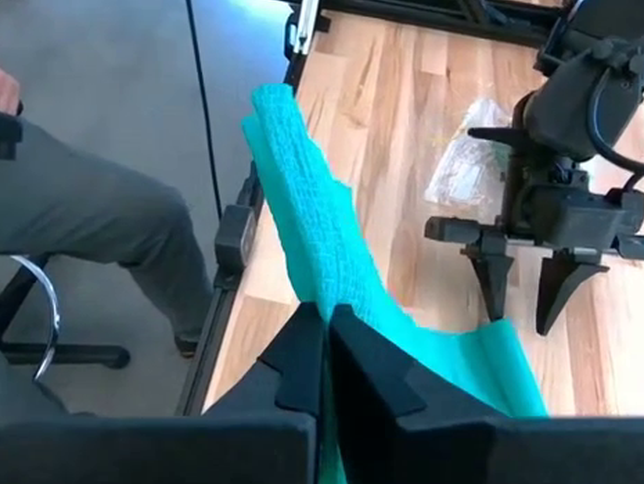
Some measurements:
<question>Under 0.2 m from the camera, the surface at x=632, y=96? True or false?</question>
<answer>false</answer>
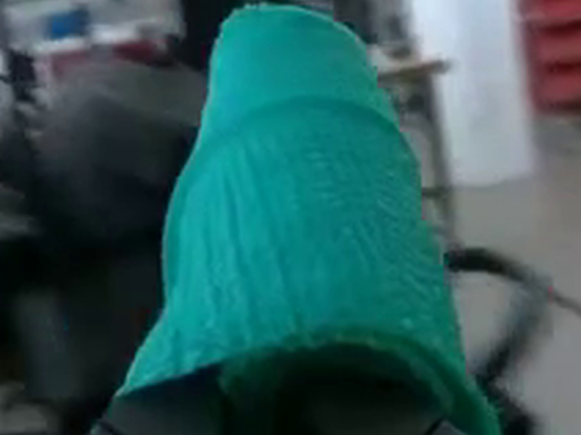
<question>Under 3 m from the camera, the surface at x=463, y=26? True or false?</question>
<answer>false</answer>
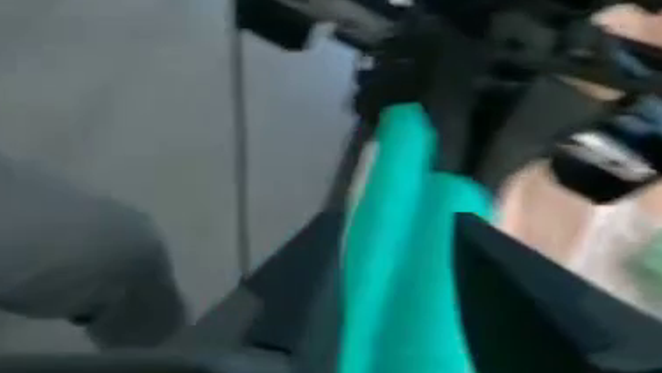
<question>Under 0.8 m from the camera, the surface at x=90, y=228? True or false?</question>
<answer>true</answer>
